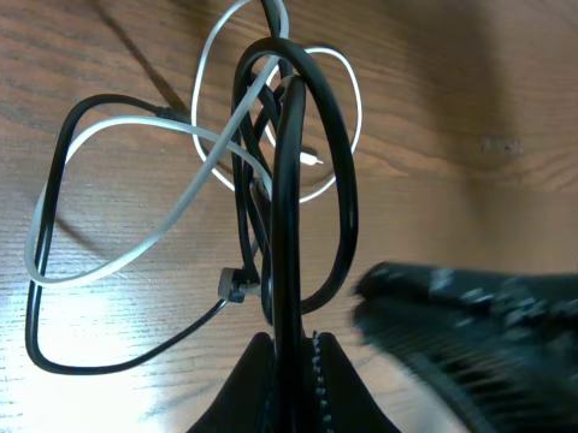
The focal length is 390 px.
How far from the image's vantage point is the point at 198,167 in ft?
0.884

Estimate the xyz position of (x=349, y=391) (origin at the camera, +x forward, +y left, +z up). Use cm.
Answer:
(6.6, -1.0, -3.0)

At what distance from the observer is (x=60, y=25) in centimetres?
21.3

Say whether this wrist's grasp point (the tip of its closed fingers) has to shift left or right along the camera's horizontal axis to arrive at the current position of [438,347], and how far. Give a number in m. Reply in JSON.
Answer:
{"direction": "right", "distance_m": 0.031}

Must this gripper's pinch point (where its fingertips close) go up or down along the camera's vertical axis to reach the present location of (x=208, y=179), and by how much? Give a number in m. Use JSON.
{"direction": "up", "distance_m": 0.060}

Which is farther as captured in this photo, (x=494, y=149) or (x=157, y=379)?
(x=494, y=149)

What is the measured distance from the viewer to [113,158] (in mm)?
242

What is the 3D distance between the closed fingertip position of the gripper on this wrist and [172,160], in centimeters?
19.5

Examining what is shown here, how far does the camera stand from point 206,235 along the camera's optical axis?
0.284 meters

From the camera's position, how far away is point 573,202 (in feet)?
1.803

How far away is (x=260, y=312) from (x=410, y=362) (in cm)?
24.4

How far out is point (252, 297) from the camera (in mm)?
318

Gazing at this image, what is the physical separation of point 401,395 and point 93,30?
18.13 inches

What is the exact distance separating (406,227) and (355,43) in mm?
180

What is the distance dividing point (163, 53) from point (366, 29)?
163 millimetres

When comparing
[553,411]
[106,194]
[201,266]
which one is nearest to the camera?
[553,411]

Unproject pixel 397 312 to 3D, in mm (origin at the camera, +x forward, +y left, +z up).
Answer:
(83, -23, -20)

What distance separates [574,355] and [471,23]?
1.241ft

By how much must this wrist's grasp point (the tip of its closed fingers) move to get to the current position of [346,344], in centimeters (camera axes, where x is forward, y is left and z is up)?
(29.0, -5.6, -9.3)

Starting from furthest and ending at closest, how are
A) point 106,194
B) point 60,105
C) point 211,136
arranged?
point 211,136
point 106,194
point 60,105

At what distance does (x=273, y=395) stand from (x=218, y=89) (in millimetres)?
227

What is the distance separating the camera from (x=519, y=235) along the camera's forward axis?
49.7cm

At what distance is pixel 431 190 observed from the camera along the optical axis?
39.3cm

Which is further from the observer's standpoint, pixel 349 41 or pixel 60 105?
pixel 349 41

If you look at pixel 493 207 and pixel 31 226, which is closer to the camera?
pixel 31 226

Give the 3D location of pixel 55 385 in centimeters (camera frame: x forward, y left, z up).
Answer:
(25.8, 15.4, -11.2)

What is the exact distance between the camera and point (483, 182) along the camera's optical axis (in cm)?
43.2
